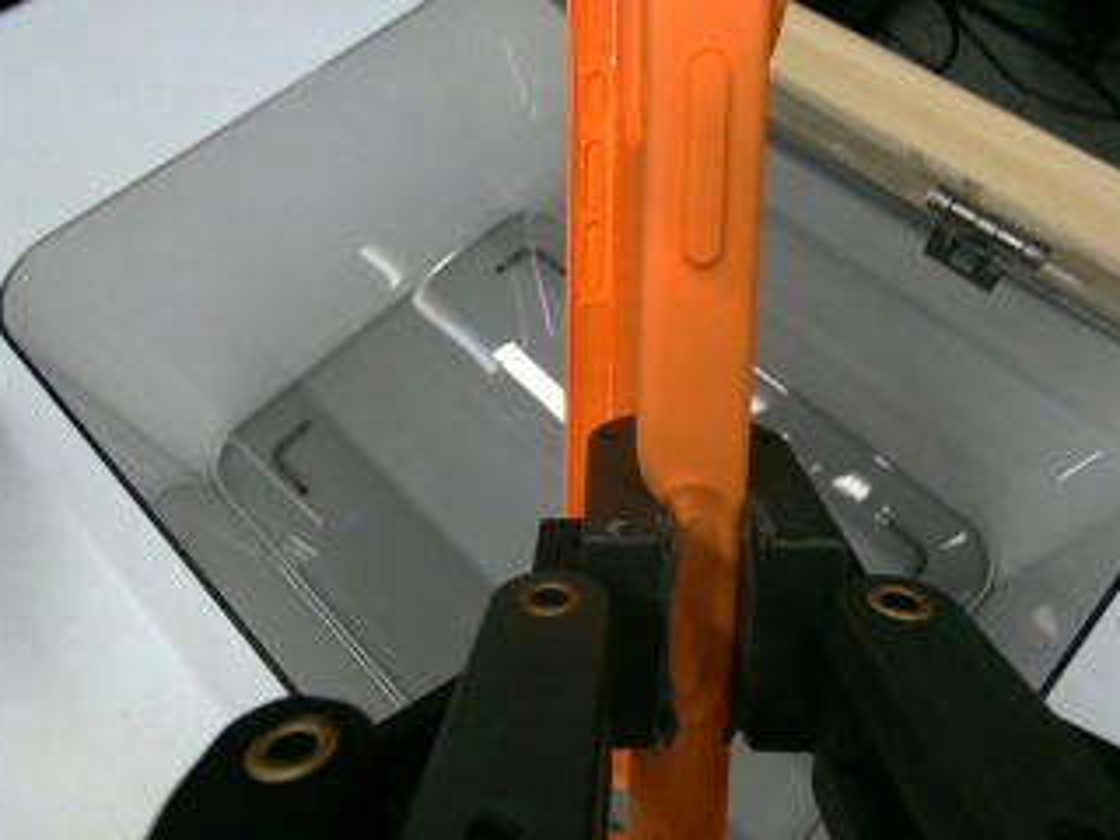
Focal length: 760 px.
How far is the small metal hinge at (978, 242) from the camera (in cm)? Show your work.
Real size: about 1.5 cm
Opposite edges: (960, 274), (993, 217)
Size in the image = sqrt((993 - 960)^2 + (274 - 217)^2) = 66 px
Depth = focal length * real size / size in the image = 760 * 1.5 / 66 = 17.3 cm
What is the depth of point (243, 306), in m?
0.244
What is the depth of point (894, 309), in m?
0.287
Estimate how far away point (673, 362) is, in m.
0.075
